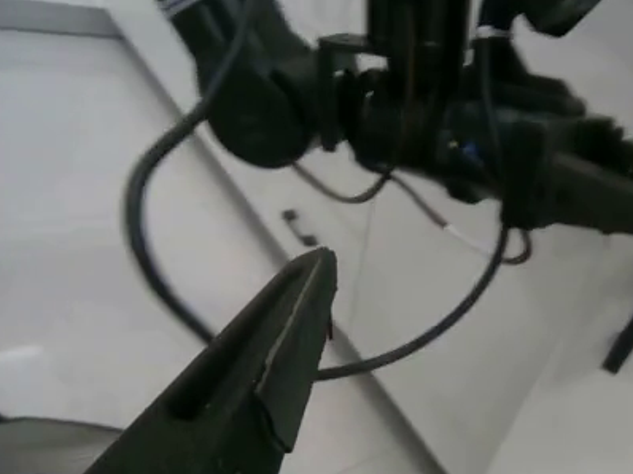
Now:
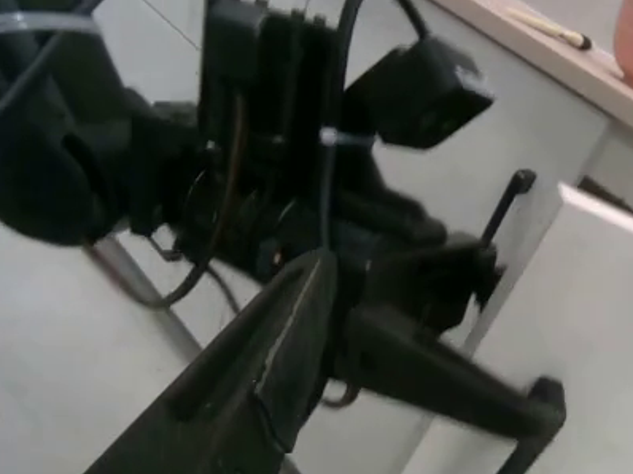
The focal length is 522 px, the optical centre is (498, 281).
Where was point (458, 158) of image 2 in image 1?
hidden
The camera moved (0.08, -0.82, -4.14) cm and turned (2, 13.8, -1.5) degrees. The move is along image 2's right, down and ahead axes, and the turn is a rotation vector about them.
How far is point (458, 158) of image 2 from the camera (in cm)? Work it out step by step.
In image 1: hidden, so can't triangulate
Estimated depth ≈ 49.4 cm
